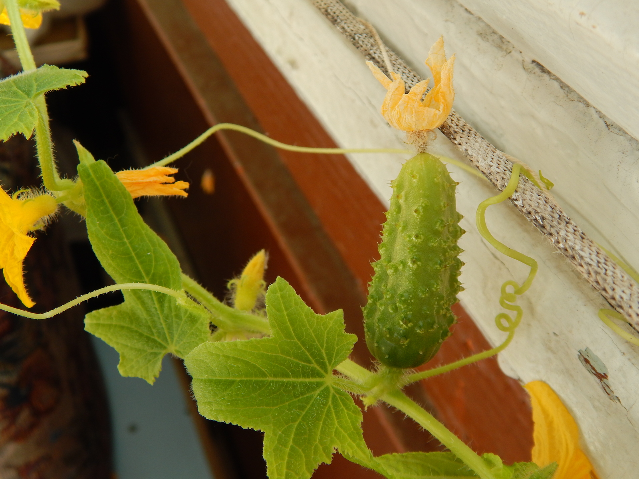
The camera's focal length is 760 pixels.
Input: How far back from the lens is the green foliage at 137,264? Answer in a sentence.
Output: Its depth is about 27.3 cm.
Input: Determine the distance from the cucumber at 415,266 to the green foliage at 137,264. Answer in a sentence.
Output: My estimate is 10.2 cm.
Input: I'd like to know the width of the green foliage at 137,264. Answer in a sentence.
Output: It measures about 3.9 cm.
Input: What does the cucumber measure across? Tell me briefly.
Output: Best guess: 2.7 cm.
